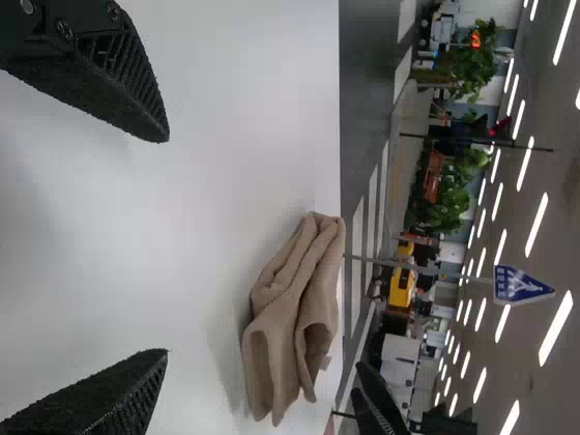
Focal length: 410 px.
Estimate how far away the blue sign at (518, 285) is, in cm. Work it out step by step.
Physical size: about 44.3 cm
Edges: (494, 285), (548, 285)
Size in the image = 548 - 494 = 54 px
Depth = focal length * physical size / size in the image = 410 * 44.3 / 54 = 336.4 cm
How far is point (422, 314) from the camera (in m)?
9.853
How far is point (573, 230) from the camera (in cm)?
520.2
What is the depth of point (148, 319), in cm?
26.8
